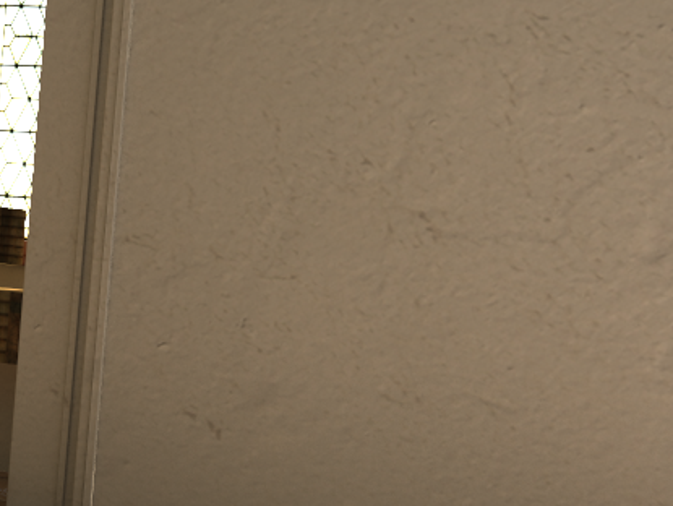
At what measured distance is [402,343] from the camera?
591 centimetres

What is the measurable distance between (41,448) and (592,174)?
9.47ft

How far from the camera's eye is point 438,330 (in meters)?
5.85

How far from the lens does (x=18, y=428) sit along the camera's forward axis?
6760 millimetres

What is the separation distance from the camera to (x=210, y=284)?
628 centimetres

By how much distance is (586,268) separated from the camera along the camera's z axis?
18.4 feet

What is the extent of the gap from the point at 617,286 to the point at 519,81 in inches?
35.6

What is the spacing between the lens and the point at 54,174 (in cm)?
673

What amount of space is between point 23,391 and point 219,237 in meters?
1.30

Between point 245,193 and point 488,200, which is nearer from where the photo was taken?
point 488,200

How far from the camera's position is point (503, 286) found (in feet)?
18.9

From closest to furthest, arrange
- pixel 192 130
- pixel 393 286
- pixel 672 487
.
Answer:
1. pixel 672 487
2. pixel 393 286
3. pixel 192 130

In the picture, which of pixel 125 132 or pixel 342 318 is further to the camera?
pixel 125 132

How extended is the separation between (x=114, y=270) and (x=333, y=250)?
107cm

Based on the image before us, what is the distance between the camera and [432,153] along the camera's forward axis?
5.90 meters

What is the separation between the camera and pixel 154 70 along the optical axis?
6429 millimetres

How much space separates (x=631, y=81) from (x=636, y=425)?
1325mm

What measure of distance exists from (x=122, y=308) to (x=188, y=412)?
1.86ft

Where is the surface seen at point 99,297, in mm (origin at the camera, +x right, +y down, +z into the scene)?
(-1064, 203, 6492)

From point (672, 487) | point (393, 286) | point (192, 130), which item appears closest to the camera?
point (672, 487)

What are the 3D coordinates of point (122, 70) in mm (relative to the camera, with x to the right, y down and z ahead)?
(-948, -804, 6480)

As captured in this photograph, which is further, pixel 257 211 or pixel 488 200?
pixel 257 211

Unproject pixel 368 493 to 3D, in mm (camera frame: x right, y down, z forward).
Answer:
(135, 1005, 5945)
